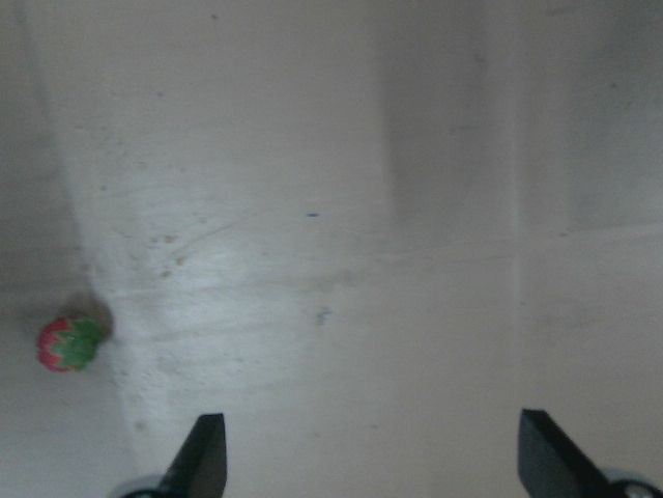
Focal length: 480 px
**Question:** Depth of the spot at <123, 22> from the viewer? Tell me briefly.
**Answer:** The spot at <123, 22> has a depth from the camera of 0.238 m.

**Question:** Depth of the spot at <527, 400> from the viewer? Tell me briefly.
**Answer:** The spot at <527, 400> has a depth from the camera of 0.295 m.

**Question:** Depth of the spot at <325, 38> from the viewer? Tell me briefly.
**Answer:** The spot at <325, 38> has a depth from the camera of 0.239 m.

